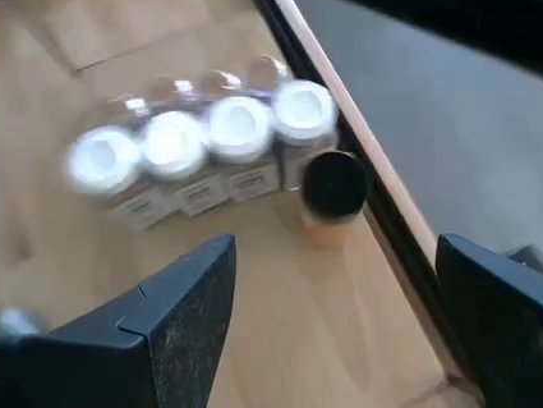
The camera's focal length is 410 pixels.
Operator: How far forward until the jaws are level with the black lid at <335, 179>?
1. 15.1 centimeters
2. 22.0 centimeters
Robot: 1. 15.1 centimeters
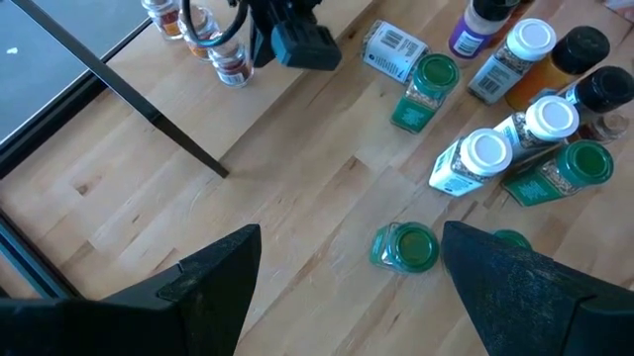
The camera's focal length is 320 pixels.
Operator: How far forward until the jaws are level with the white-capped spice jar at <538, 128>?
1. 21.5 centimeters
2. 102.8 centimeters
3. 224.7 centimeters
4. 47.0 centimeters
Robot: 1. 21.5 centimeters
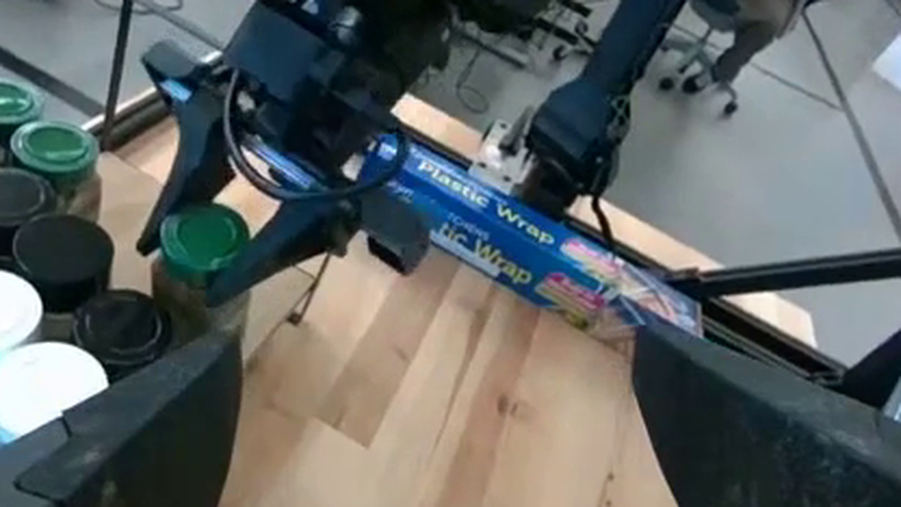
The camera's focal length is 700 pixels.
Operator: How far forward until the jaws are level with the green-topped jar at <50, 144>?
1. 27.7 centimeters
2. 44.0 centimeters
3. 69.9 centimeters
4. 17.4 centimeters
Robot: 1. 27.7 centimeters
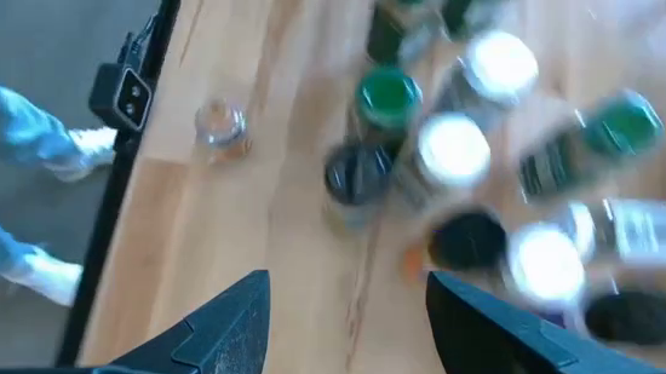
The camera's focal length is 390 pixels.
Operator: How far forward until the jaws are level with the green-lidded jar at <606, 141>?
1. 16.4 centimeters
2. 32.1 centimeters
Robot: 1. 16.4 centimeters
